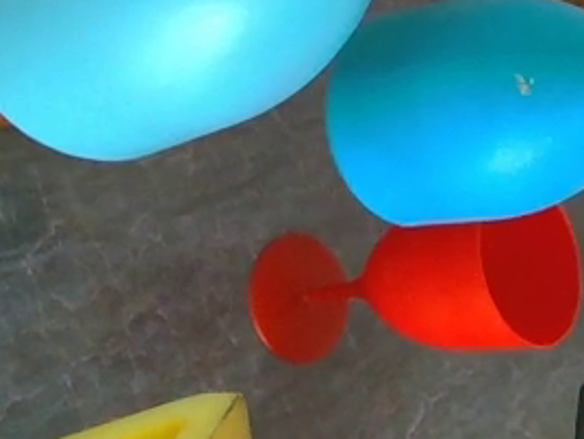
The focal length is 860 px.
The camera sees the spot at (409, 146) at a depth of 25cm.
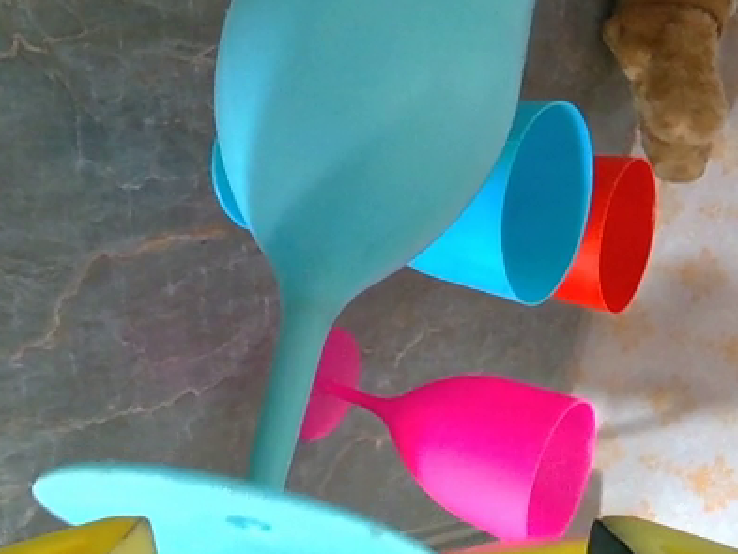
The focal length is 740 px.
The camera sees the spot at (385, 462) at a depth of 55cm.
